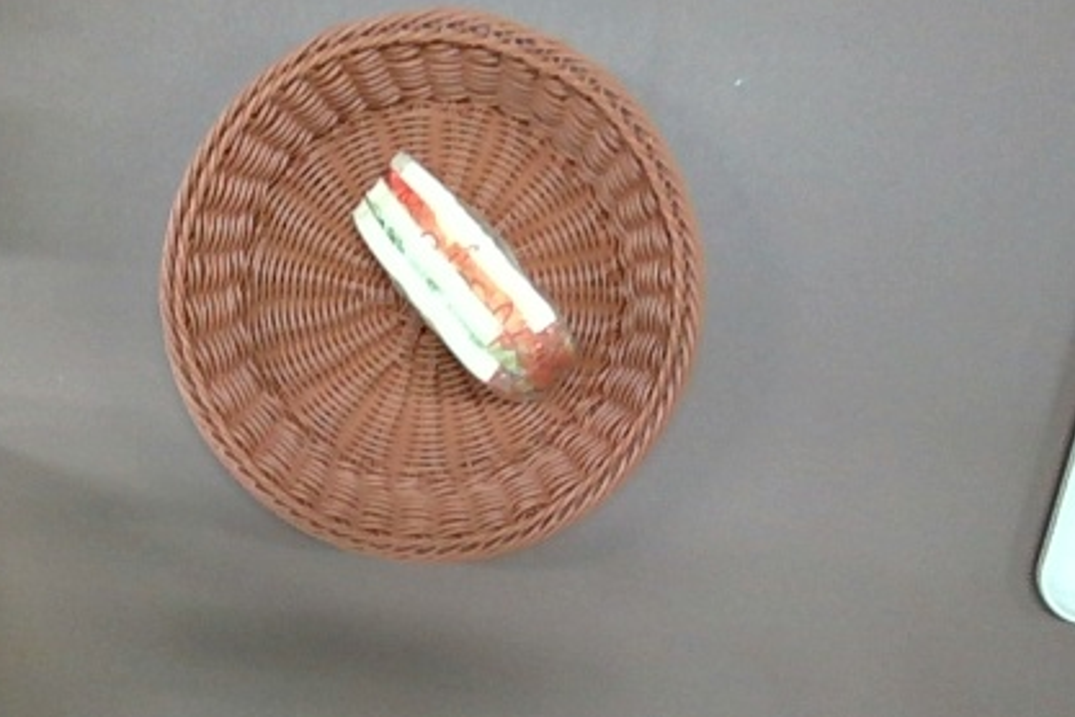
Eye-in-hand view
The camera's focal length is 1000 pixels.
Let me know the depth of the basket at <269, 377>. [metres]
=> 0.593 m
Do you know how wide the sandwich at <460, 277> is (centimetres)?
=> 5.1 cm
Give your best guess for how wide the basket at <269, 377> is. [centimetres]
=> 29.3 cm
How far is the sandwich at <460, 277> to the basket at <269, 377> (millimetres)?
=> 153 mm
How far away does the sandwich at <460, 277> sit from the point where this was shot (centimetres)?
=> 49.5 cm
